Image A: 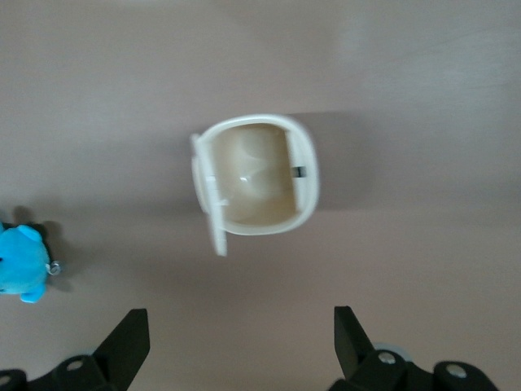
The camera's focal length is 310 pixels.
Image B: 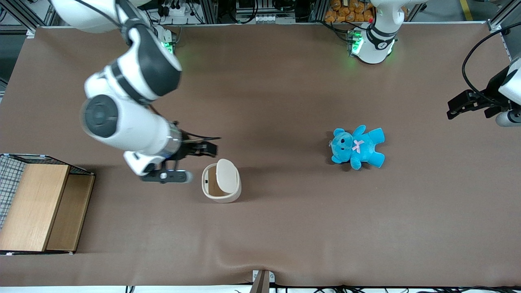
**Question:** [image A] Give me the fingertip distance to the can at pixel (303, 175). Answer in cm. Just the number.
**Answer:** 19.4

